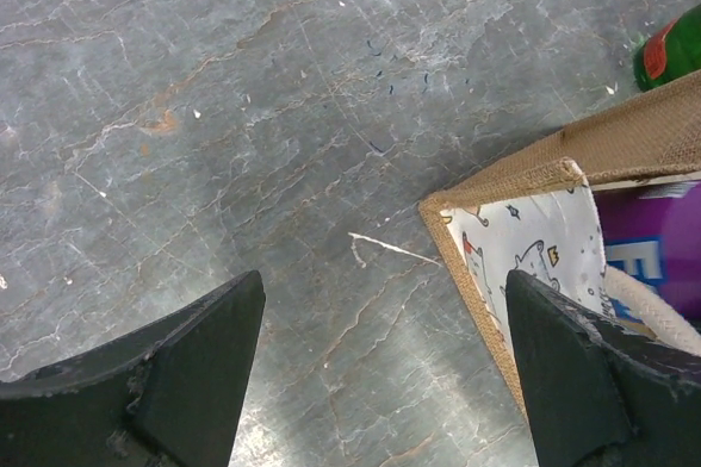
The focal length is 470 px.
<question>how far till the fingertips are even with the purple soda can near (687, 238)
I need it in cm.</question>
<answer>2.2 centimetres</answer>
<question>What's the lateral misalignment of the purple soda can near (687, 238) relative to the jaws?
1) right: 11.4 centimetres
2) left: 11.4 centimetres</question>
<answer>1</answer>
